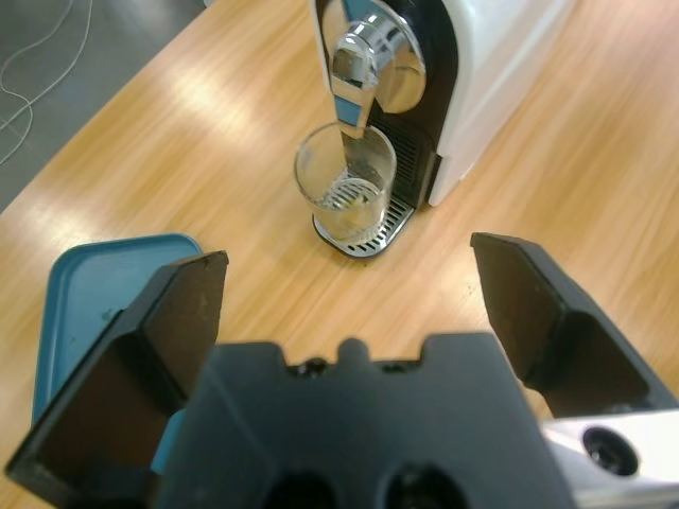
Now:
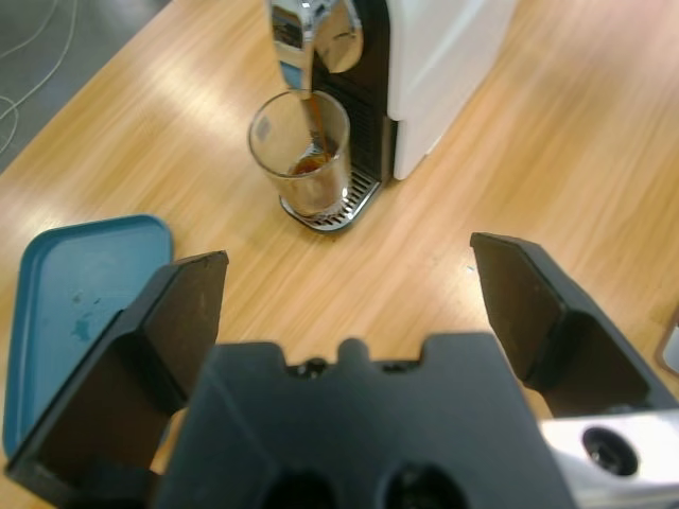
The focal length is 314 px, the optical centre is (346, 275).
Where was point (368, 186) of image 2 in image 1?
[403, 212]
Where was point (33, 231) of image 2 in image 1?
[60, 246]
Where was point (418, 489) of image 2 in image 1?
on the gripper
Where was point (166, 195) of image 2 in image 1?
[196, 213]
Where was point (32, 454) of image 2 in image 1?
on the gripper
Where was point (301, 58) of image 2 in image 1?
[360, 97]
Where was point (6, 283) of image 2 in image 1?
[32, 297]
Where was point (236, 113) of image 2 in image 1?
[267, 131]
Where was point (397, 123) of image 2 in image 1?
[442, 158]
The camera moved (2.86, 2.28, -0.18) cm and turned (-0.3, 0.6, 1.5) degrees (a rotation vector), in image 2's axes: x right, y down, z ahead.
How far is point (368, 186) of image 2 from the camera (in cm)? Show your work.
Same point in image 1: (403, 212)
Lens distortion: small
With the camera's turn undone = (403, 212) rotated by (0.3, -0.6, -1.5) degrees = (398, 209)
Disparity in x = 398 - 368 = 30 px
Pixels from centre = 398 - 346 = 52 px
Depth = (focal length × move right - pixels from centre × move ahead) / disparity = (314 × 2.86 - 52 × (-0.18)) / 30 = (898.04 - (-9.36)) / 30 = 907.4 / 30 = 30.2 cm
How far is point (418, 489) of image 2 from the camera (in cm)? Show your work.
Same point in image 1: it moves with the camera, so can't triangulate
Estimated depth ≈ 4.3 cm
